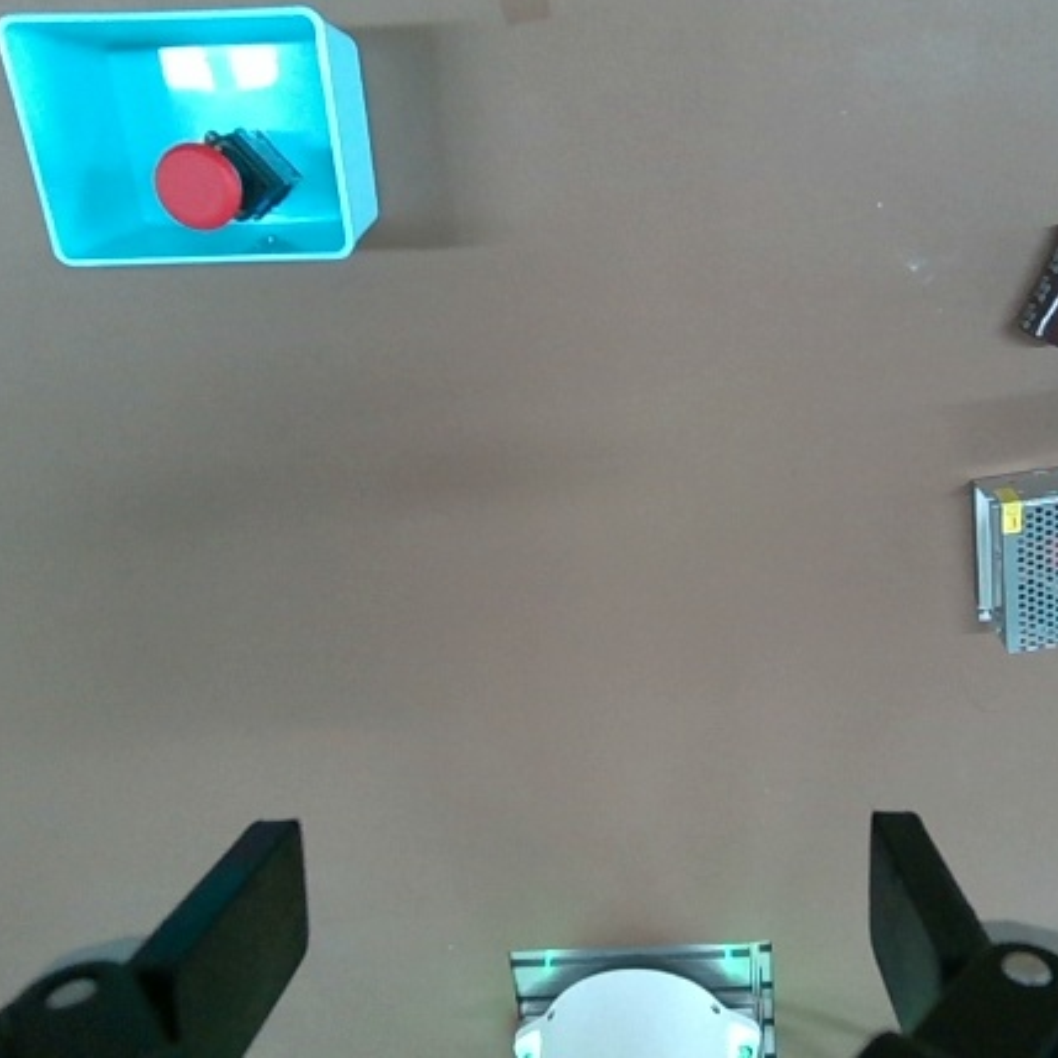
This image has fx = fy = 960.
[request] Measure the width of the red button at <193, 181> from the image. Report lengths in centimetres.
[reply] Best guess: 3.7 centimetres.
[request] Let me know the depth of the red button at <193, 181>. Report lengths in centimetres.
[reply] Roughly 42.7 centimetres.
